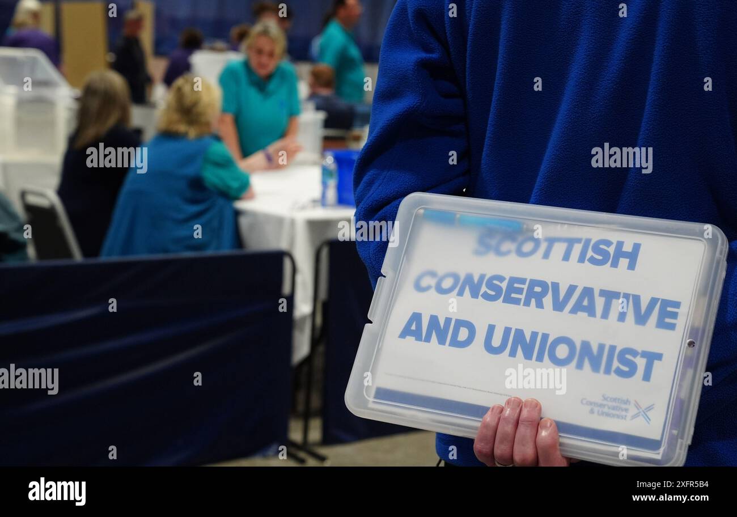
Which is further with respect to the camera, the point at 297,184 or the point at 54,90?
the point at 54,90

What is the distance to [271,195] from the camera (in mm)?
4039

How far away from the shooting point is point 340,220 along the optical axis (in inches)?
145

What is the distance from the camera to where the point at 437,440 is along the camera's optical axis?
108cm

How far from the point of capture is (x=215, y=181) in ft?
12.2

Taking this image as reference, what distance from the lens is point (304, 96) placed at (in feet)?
28.5

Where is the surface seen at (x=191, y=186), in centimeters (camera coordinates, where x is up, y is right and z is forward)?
(29, -71, 367)

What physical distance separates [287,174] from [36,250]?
1309mm

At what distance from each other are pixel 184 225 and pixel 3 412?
3.86ft

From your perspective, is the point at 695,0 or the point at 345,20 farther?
the point at 345,20

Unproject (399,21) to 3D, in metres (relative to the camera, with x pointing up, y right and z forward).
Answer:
(0.28, 0.04, 1.08)

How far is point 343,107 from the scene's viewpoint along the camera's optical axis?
6672mm

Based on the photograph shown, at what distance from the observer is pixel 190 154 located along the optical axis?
365 cm

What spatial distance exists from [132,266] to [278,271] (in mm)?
553

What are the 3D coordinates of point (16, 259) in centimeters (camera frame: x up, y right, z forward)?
(0, -131, 338)

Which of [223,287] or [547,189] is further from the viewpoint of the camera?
[223,287]

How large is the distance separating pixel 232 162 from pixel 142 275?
1.00m

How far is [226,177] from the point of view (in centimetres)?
373

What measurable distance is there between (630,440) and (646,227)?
0.21 meters

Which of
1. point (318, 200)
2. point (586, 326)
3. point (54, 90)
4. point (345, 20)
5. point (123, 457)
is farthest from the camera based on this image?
point (345, 20)

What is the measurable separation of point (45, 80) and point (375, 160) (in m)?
5.94

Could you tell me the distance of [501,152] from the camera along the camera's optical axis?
104 centimetres

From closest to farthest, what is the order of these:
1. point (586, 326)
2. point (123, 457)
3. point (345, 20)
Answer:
1. point (586, 326)
2. point (123, 457)
3. point (345, 20)
